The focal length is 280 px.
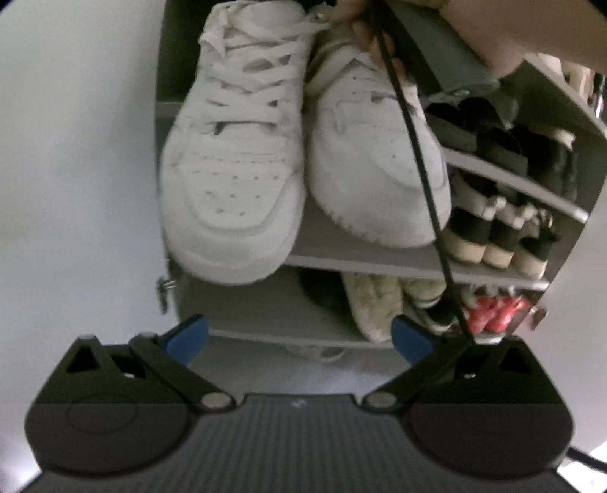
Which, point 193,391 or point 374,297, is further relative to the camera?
point 374,297

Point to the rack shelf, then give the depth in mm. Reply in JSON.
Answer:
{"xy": [342, 262], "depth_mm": 380}

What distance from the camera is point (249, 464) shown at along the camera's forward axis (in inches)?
1.54

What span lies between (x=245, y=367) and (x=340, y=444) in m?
0.633

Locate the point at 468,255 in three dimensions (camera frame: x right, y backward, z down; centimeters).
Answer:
(26.5, -39.9, 0.8)

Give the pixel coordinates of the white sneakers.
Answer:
(246,170)

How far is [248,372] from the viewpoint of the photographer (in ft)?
1.979

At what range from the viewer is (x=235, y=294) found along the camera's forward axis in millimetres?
541

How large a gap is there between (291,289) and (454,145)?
0.410 m

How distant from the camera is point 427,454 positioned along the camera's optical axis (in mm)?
39

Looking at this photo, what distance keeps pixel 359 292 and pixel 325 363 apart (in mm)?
303

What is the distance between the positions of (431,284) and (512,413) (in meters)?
0.415

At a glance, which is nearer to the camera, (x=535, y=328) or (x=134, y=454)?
(x=134, y=454)

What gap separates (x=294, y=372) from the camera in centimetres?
62.3

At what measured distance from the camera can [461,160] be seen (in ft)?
0.943

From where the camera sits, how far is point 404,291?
1.486 ft

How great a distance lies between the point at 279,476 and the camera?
37 millimetres

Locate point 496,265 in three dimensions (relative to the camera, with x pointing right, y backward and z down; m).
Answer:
(0.333, -0.406, 0.027)

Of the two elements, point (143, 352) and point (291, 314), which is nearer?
point (143, 352)
